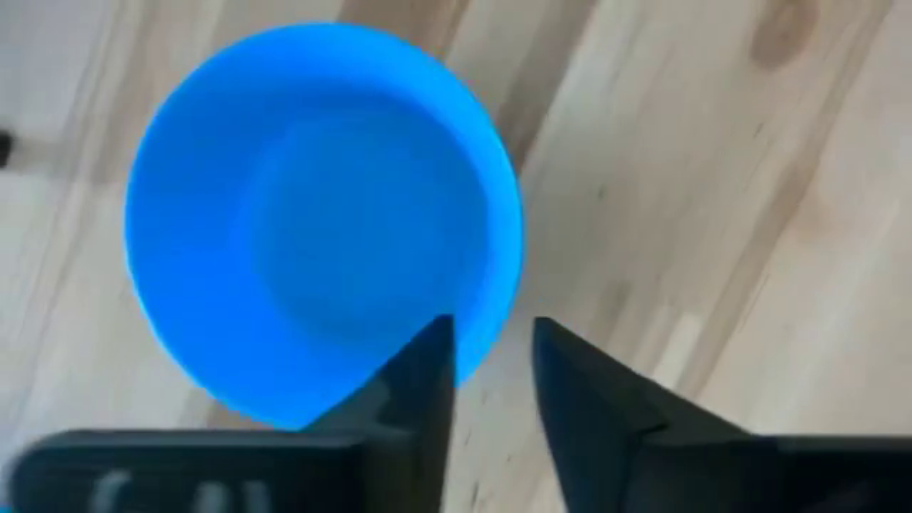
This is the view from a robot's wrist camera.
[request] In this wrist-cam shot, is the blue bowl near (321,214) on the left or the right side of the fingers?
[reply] left
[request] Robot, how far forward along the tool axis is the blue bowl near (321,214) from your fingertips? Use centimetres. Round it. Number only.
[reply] 8
